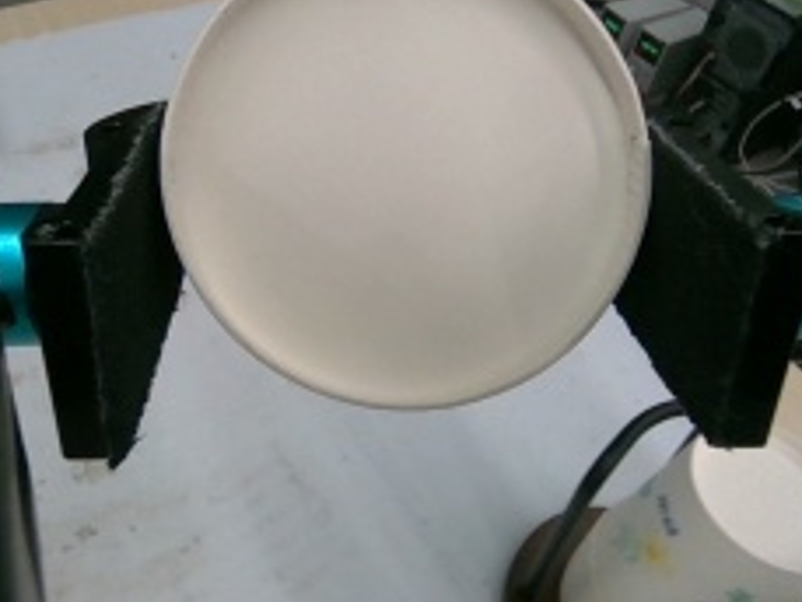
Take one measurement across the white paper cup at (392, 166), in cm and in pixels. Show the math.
True span ≈ 5.9 cm
Endpoints: (162, 166), (649, 166)
Span in the image = 649 − 162 = 487 px
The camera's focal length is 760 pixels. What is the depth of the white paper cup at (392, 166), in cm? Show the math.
Distance = focal length × true span / span in the image = 760 × 5.9 / 487 = 9.2 cm
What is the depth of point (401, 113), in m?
0.096
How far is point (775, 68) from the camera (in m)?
1.439
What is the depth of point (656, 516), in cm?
26.6
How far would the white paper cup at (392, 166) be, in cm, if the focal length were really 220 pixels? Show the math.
Distance = focal length × true span / span in the image = 220 × 5.9 / 487 = 2.7 cm
